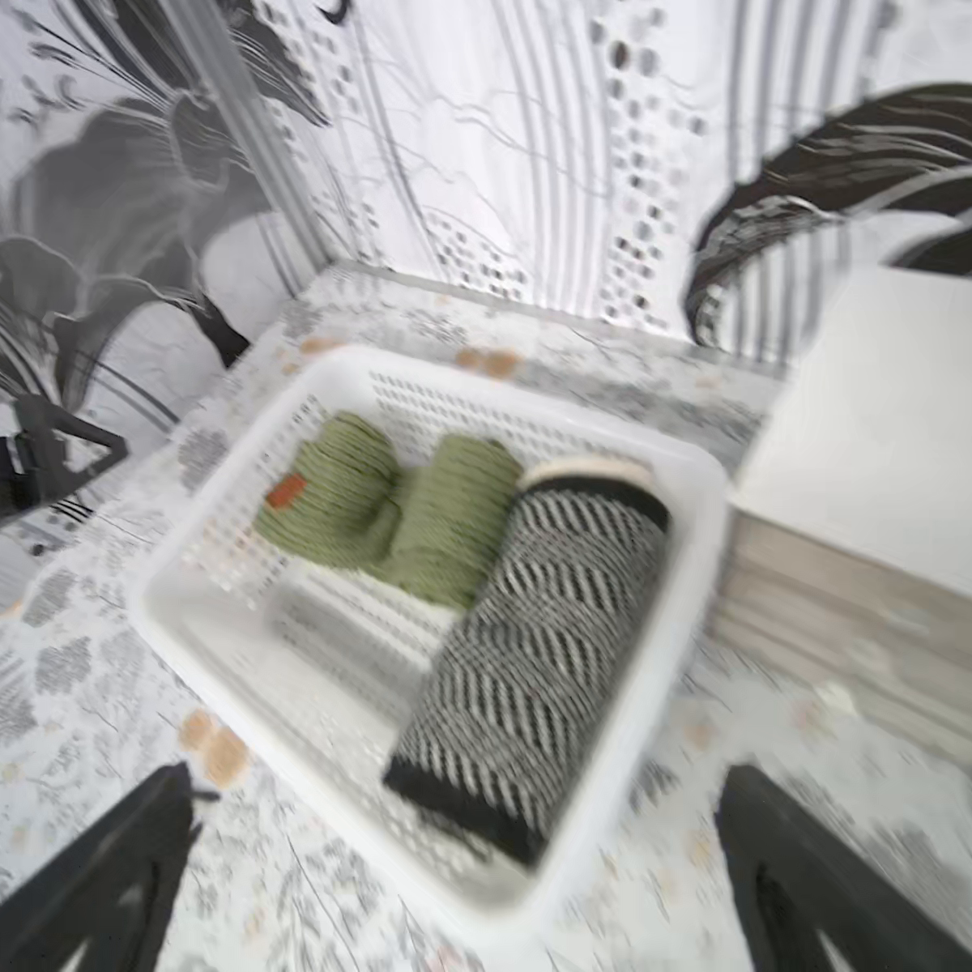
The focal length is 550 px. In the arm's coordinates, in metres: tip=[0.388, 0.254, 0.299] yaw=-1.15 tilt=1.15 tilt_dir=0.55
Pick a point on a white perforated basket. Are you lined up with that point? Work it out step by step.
White perforated basket: pixel (303, 645)
Going straight down, the gripper lands at: (574, 883)
Error right in the image: about -0.216 m
Error up in the image: about 0.164 m
Image right, in the arm's axes = (cos(yaw), sin(yaw)) = (cos(-1.15), sin(-1.15)) = (0.408, -0.913)
Image up, in the arm's axes = (-sin(yaw), cos(yaw)) = (0.913, 0.408)
Move = error right * image right + error up * image up = -0.216 * (0.408, -0.913) + 0.164 * (0.913, 0.408) = (0.062, 0.264) m
New position = tip + move = (0.388, 0.254) + (0.062, 0.264) = (0.450, 0.518) m
Length of the move = sqrt(0.062^2 + 0.264^2) = 0.271 m
Lined up (within 0.02 m)? 0.271 >= 0.02, so no
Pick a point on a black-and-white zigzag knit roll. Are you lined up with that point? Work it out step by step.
Black-and-white zigzag knit roll: pixel (497, 737)
Going straight down, the gripper lands at: (574, 883)
Error right in the image: about -0.029 m
Error up in the image: about 0.055 m
Image right, in the arm's axes = (cos(yaw), sin(yaw)) = (cos(-1.15), sin(-1.15)) = (0.408, -0.913)
Image up, in the arm's axes = (-sin(yaw), cos(yaw)) = (0.913, 0.408)
Move = error right * image right + error up * image up = -0.029 * (0.408, -0.913) + 0.055 * (0.913, 0.408) = (0.038, 0.049) m
New position = tip + move = (0.388, 0.254) + (0.038, 0.049) = (0.426, 0.303) m
Length of the move = sqrt(0.038^2 + 0.049^2) = 0.062 m
Lined up (within 0.02 m)? 0.062 >= 0.02, so no
